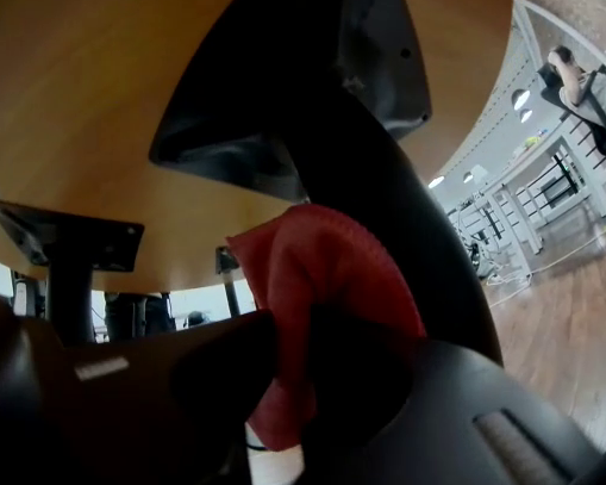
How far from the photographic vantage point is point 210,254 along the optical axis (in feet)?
1.17

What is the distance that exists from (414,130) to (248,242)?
24.6 cm

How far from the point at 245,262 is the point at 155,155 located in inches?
4.77

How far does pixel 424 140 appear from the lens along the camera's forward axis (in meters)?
0.21

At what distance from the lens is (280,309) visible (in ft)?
0.32

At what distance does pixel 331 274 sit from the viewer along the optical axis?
0.09 m

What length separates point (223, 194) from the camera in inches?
7.74

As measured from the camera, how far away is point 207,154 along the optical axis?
134 millimetres

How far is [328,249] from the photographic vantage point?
0.09 meters

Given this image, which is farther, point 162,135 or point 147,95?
point 162,135

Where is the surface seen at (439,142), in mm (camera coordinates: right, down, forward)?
(228, -158, 228)

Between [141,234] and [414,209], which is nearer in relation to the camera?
[414,209]

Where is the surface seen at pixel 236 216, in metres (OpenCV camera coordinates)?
(-0.099, -0.038, 0.253)

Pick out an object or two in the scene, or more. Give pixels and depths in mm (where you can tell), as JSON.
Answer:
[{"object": "black leg", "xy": [387, 198]}, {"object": "cloth", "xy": [316, 281], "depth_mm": 96}]

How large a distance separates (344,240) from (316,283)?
0.093ft

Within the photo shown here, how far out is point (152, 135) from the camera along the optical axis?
97mm

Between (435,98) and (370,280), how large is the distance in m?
0.22

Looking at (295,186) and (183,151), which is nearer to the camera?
(183,151)
